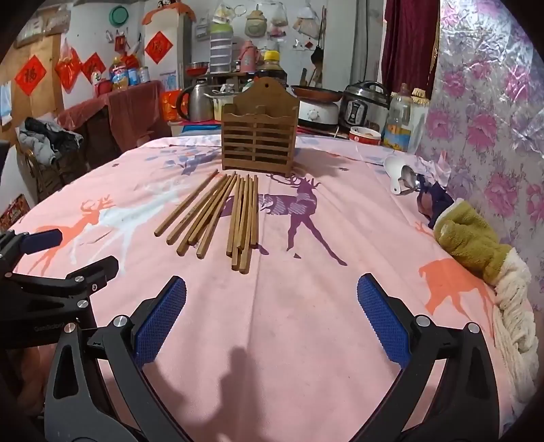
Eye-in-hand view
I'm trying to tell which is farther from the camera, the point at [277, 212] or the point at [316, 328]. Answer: the point at [277, 212]
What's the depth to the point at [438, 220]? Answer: 24.6cm
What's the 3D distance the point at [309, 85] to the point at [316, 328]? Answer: 249.0cm
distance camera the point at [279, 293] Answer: 17.7cm
